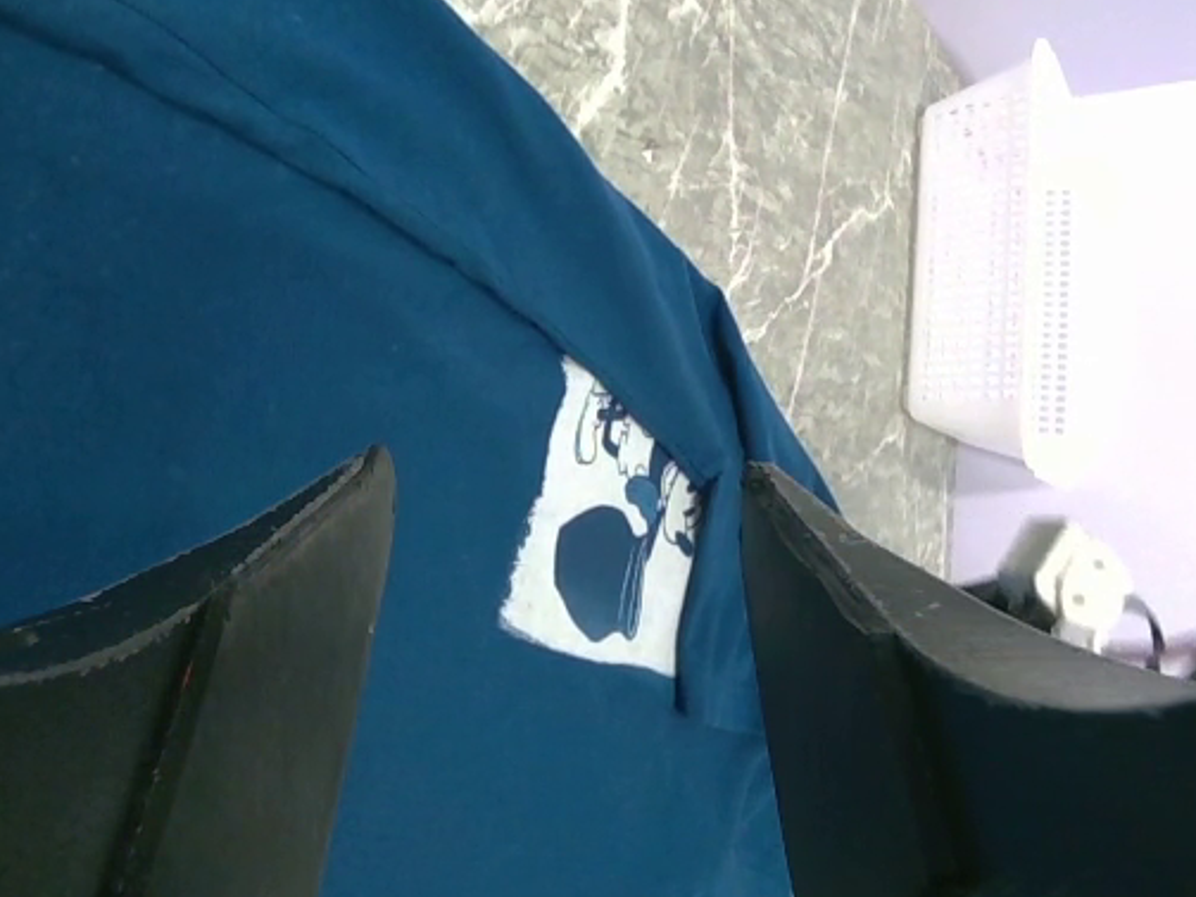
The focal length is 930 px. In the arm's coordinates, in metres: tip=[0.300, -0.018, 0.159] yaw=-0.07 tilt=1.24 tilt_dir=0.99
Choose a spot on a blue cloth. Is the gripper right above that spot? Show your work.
Blue cloth: at (210, 220)
Going straight down, the gripper lands at: (111, 460)
Error right in the picture ≈ 0.023 m
Error up in the picture ≈ 0.066 m
Picture right, in the arm's axes = (cos(yaw), sin(yaw)) = (cos(-0.07), sin(-0.07)) = (0.998, -0.070)
Picture up, in the arm's axes = (-sin(yaw), cos(yaw)) = (0.070, 0.998)
Move = error right * picture right + error up * picture up = 0.023 * (0.998, -0.070) + 0.066 * (0.070, 0.998) = (0.028, 0.064) m
Target = tip + move = (0.300, -0.018) + (0.028, 0.064) = (0.328, 0.046) m
Distance to move = sqrt(0.028^2 + 0.064^2) = 0.070 m
Lined up (within 0.02 m)? 0.070 >= 0.02, so no
